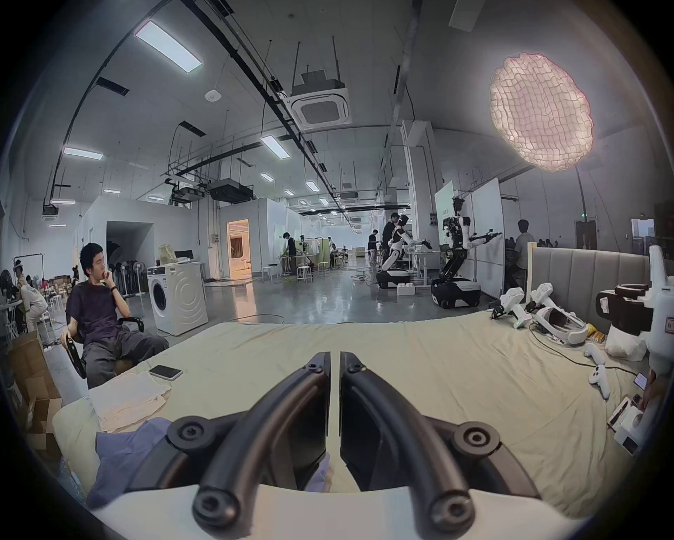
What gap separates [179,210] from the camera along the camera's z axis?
18.366ft

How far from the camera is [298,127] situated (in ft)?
10.012

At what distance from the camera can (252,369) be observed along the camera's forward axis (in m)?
0.587

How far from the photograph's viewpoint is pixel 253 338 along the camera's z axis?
2.774ft

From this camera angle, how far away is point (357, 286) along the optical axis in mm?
4470

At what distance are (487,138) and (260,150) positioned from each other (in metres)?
8.013

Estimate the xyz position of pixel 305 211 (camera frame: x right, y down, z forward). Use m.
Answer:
(-1.210, -2.278, 7.348)

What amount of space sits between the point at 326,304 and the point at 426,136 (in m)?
6.060

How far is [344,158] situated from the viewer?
6.855 m

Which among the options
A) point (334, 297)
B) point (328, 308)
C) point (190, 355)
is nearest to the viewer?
point (190, 355)

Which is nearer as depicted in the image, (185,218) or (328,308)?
(328,308)

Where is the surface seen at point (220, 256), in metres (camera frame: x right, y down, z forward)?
(-4.507, -0.531, 6.827)

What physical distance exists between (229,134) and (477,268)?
6.817 metres

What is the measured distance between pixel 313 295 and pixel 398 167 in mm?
5545

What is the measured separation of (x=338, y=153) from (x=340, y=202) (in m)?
1.915

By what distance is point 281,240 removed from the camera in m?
7.211

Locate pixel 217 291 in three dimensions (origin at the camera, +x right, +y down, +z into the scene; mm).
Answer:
(-3223, 564, 4710)

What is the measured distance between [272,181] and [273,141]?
12.778 ft

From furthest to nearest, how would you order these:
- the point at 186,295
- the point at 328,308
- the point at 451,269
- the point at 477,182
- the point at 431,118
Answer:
the point at 477,182, the point at 431,118, the point at 328,308, the point at 451,269, the point at 186,295

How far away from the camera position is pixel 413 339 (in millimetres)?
754

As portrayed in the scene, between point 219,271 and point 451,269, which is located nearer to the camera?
point 451,269

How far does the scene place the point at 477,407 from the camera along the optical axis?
0.318 meters

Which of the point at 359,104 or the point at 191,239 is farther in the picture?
the point at 191,239
